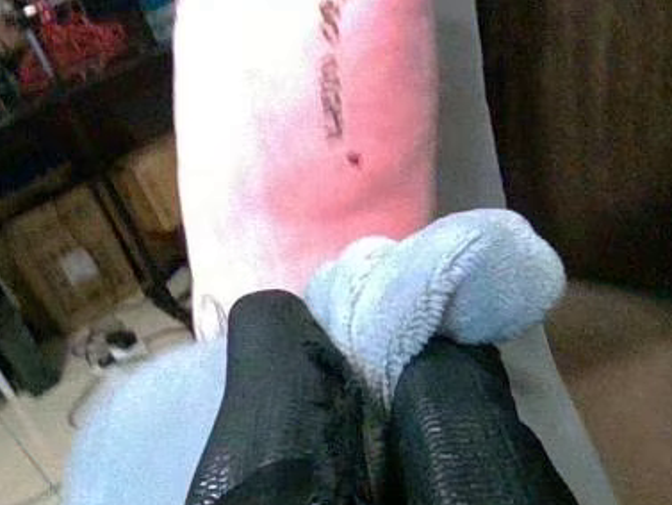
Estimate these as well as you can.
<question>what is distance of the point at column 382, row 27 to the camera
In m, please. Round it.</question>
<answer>0.49 m.</answer>
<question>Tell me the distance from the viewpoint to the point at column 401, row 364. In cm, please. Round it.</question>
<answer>8 cm.</answer>
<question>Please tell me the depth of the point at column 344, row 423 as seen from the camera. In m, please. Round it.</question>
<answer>0.07 m.</answer>
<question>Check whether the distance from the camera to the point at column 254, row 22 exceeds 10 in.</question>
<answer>Yep.</answer>
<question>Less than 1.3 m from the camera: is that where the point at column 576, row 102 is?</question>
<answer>Yep.</answer>
